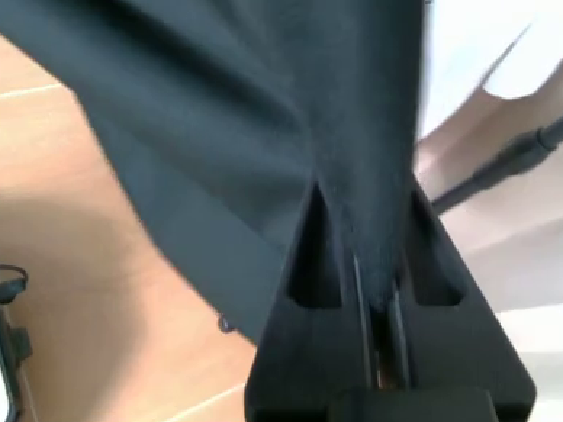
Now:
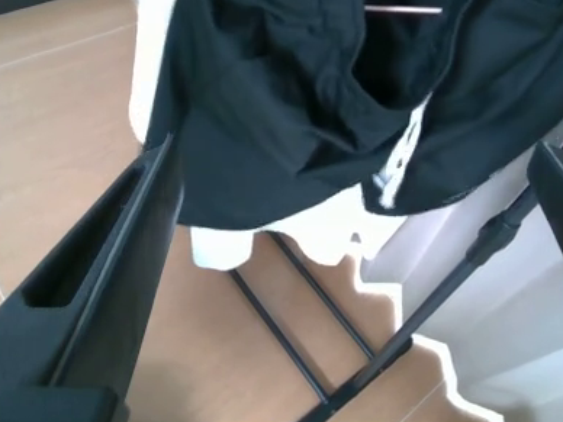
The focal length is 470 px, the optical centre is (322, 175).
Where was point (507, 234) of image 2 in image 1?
[536, 156]
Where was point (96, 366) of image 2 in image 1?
on the gripper
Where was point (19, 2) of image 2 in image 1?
out of view
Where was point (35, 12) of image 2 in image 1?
out of view
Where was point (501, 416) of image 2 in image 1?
hidden
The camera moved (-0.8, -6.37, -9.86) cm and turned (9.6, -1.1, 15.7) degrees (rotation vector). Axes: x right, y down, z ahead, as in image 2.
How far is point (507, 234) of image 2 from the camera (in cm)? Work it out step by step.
Match in image 1: (536, 156)
Lens distortion: small
Corrected for the turn = (536, 156) rotated by (-9.6, 1.1, -15.7) degrees = (544, 175)
Shift in y = 175 - 234 = -59 px
Pixels from centre = 175 - 175 = 0 px
Depth = (focal length * move down - pixels from centre * move ahead) / shift = (470 * (-6.37) - 0 * (-9.86)) / (-59) = (-2993.9 - 0) / (-59) = -2993.9 / (-59) = 50.7 cm
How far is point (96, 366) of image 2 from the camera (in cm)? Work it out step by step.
Match in image 1: it moves with the camera, so can't triangulate
Estimated depth ≈ 8.8 cm
